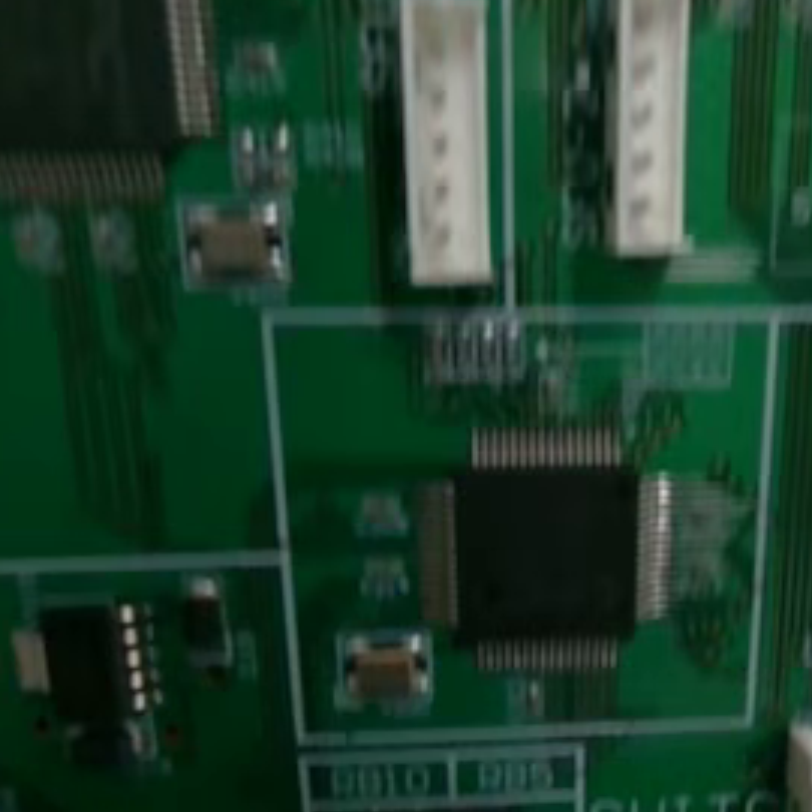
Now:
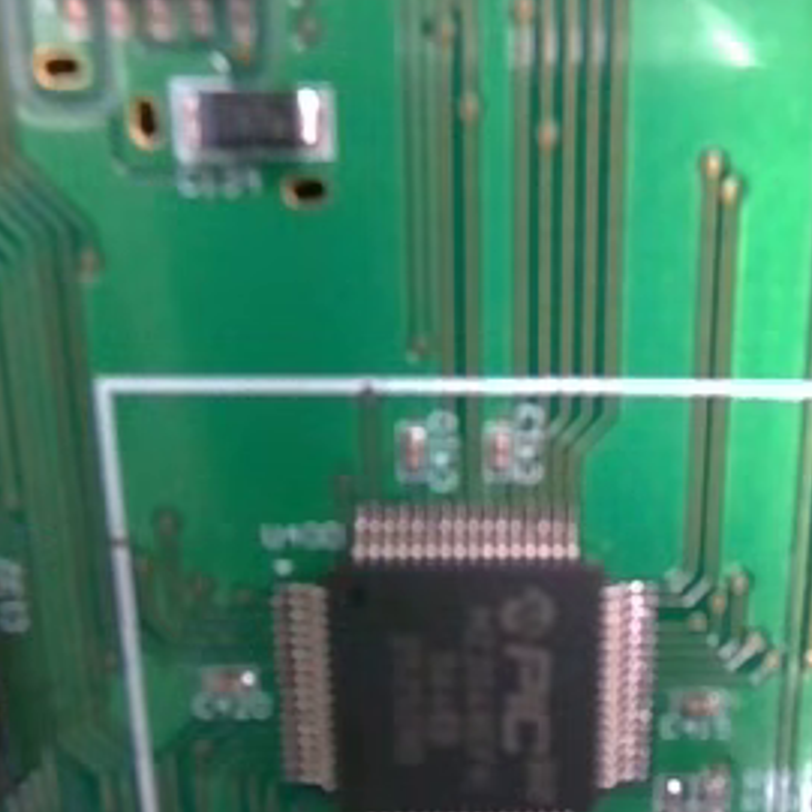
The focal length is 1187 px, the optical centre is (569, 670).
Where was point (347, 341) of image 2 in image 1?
out of view
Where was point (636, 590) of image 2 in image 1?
out of view
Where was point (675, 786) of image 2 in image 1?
[248, 141]
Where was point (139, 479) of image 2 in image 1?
out of view
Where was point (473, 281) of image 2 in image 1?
out of view
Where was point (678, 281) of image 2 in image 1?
out of view
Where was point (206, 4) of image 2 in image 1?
out of view
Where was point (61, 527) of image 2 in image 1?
out of view
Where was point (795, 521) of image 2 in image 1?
out of view
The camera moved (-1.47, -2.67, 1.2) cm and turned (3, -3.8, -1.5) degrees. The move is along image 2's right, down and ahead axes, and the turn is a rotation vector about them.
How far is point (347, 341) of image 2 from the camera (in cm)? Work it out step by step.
Same point in image 1: out of view, so can't triangulate
Estimated depth ~ 3.8 cm
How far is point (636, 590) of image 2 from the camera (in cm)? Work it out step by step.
Same point in image 1: out of view, so can't triangulate
Estimated depth ~ 4.2 cm
